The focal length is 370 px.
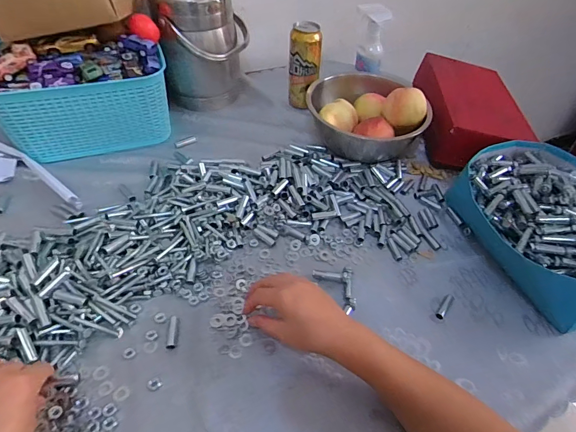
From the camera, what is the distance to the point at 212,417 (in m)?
0.417

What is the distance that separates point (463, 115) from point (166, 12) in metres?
0.612

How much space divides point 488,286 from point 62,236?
618 millimetres

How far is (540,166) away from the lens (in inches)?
22.24

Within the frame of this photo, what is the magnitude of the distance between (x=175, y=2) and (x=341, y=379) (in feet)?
2.194

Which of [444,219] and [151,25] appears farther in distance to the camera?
[151,25]

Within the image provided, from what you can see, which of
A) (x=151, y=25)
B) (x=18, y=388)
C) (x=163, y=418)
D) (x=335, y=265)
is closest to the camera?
(x=18, y=388)

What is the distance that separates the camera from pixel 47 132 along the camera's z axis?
2.129 ft

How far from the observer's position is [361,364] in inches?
15.29

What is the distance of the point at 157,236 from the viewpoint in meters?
0.549

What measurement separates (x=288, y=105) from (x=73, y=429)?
69.7 centimetres

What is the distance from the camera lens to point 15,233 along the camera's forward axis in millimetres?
582

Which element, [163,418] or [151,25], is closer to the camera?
[163,418]

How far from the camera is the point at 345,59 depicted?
912 millimetres

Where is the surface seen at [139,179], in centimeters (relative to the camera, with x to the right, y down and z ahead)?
(-25.0, -6.2, 66.7)

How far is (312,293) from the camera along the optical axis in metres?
0.426

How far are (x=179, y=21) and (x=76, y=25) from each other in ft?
0.541

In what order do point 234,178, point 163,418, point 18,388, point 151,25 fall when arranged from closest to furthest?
1. point 18,388
2. point 163,418
3. point 234,178
4. point 151,25

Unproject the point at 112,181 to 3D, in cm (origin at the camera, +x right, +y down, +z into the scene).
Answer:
(-29.1, -5.8, 66.2)

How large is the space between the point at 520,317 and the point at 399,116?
0.395 metres

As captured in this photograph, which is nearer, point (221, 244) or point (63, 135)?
point (221, 244)

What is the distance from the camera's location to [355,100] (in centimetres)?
74.7

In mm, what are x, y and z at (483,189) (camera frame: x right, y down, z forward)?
(301, -41, 550)
